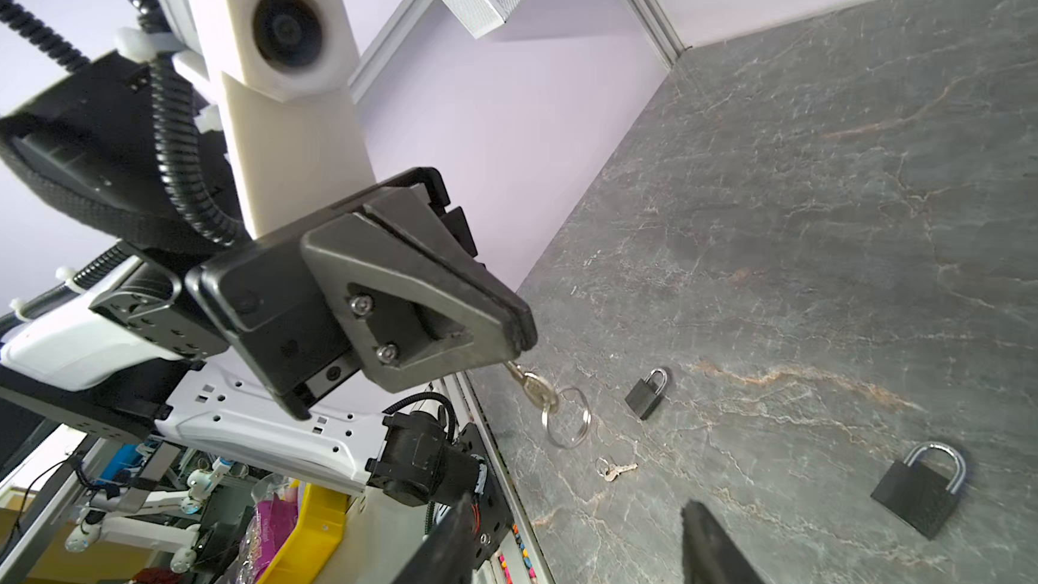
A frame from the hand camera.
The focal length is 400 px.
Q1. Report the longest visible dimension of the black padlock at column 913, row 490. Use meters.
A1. 0.051 meters

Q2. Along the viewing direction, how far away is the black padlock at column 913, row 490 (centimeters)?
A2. 23.8 centimeters

